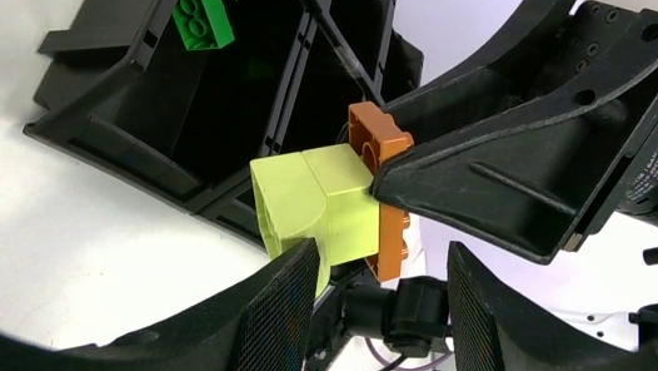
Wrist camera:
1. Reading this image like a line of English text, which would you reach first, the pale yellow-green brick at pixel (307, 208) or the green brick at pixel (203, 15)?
The green brick
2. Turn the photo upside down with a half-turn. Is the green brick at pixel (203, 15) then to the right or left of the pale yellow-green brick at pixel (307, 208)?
Right
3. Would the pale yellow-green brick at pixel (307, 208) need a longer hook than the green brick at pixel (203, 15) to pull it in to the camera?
No
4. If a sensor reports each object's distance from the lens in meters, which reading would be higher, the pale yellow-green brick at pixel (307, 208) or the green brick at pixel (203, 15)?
The green brick
